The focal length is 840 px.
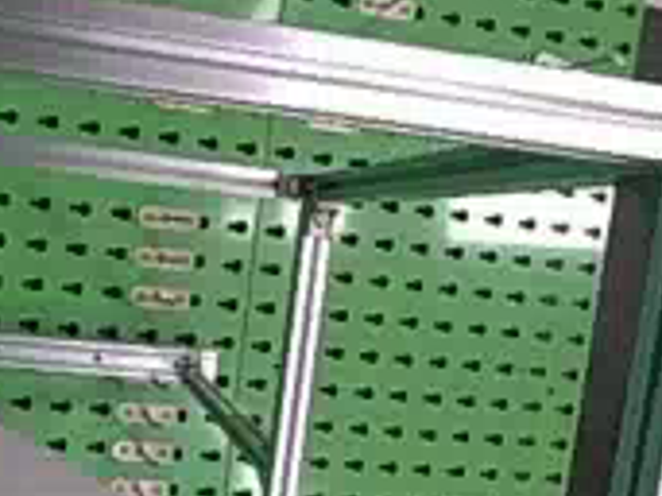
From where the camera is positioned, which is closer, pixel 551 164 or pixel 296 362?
pixel 551 164

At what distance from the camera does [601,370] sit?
130.3 cm

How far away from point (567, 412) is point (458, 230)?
30.9cm

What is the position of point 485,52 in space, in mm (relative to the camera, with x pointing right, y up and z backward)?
(193, 252, -1176)

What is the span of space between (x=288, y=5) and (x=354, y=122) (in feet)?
2.926

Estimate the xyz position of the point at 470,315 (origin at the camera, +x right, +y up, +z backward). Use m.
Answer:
(0.182, -0.095, -1.182)

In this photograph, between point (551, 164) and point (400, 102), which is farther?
point (551, 164)

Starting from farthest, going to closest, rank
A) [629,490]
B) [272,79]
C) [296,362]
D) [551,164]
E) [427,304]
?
[427,304]
[296,362]
[551,164]
[629,490]
[272,79]

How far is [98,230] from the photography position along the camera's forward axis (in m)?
1.011

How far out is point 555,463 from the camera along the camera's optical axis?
1233 mm

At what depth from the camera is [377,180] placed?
1.660 feet

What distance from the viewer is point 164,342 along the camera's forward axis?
3.415ft

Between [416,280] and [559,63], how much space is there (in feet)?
1.135

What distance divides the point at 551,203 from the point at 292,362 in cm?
67.9

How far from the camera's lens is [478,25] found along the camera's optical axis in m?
1.172

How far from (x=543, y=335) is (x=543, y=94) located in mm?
1010

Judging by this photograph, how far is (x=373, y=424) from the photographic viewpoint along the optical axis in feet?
3.737

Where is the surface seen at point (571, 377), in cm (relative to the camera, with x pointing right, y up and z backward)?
(32.7, -18.5, -123.7)

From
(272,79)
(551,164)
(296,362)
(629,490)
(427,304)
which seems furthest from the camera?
(427,304)

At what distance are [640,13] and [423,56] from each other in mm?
1114

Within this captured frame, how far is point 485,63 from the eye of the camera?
0.794ft

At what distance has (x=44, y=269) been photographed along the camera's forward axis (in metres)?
0.989

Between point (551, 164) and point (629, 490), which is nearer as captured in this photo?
point (629, 490)
